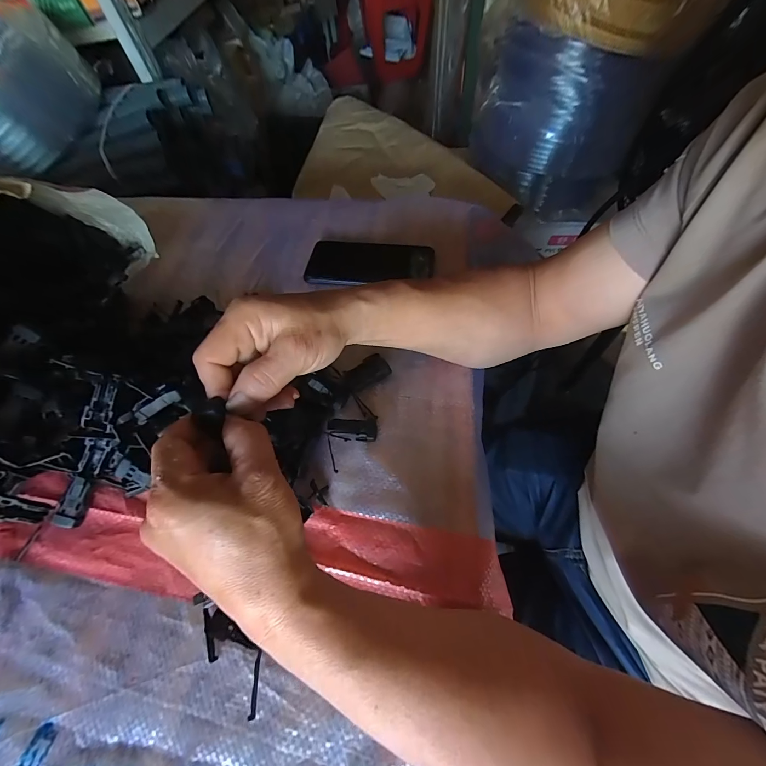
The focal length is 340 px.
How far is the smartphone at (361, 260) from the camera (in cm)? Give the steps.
Edges: (307, 262), (434, 262)
Physical span across the line of sight ≈ 16.3 cm
Span in pixels = 434 - 307 = 127 px
Depth = focal length × physical span / span in pixels = 340 × 16.3 / 127 = 43.6 cm
